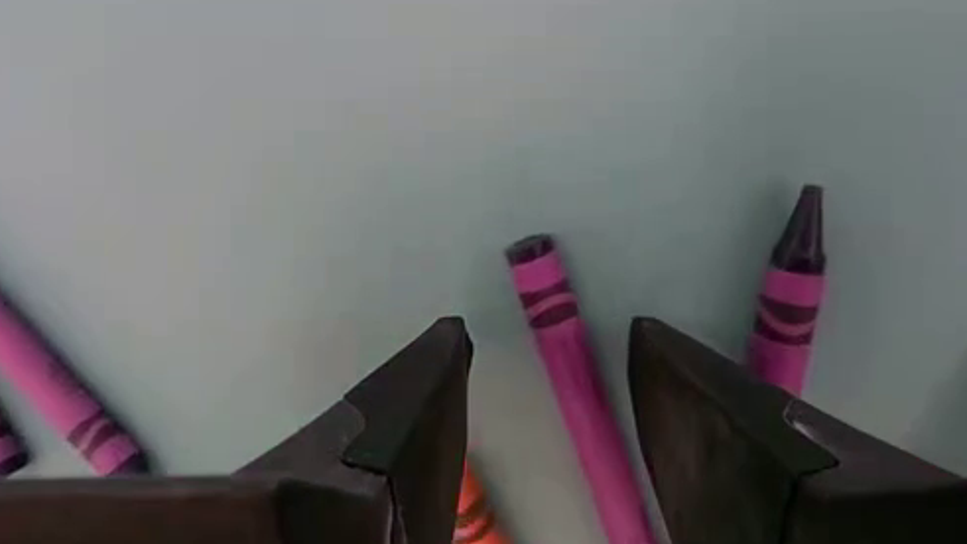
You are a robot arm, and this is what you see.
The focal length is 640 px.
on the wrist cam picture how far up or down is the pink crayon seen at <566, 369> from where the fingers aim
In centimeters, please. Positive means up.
-0.3

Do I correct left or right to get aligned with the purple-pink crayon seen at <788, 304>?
right

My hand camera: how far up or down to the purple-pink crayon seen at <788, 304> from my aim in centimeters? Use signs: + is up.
1.2

